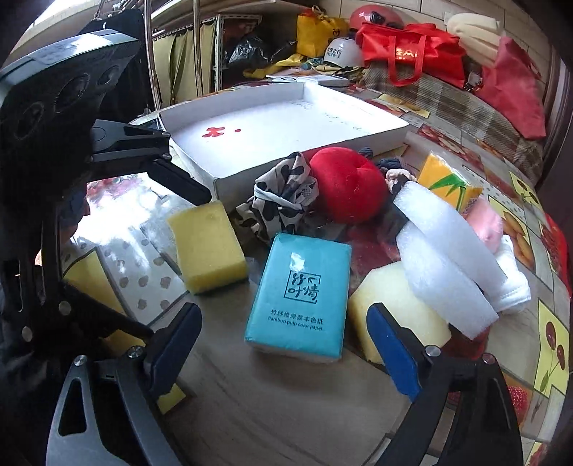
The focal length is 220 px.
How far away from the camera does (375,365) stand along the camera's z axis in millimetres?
109

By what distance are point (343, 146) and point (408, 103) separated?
1.766 ft

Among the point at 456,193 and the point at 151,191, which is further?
the point at 151,191

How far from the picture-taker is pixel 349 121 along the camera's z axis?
33.7 centimetres

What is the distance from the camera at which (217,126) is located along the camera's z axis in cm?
30.2

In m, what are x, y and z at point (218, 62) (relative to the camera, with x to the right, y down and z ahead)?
(-0.351, -0.894, 0.876)

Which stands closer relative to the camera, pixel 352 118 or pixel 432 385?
pixel 432 385

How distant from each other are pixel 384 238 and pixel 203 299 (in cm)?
14.0

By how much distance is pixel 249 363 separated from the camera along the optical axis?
111 mm

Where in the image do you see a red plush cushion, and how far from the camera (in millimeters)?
[344, 186], 144 millimeters

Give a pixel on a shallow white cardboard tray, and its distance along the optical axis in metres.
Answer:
[262, 133], 0.285 metres

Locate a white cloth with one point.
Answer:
[511,284]

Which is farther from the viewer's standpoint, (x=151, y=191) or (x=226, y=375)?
(x=151, y=191)

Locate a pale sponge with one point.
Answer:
[395,302]

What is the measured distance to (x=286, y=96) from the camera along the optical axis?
1.292 ft

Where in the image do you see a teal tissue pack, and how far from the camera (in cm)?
(299, 291), 11.1 cm

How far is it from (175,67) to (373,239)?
5.458 feet

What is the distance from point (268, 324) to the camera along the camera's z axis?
100 millimetres

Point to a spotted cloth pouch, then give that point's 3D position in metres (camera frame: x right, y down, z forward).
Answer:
(286, 193), at (0.000, -0.024, 0.134)

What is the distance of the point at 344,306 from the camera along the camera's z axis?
10.7cm

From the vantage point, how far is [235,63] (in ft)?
2.928

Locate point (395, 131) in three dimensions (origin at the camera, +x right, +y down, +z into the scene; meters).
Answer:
(0.147, -0.139, 0.256)

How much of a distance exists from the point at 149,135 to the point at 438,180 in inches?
8.64
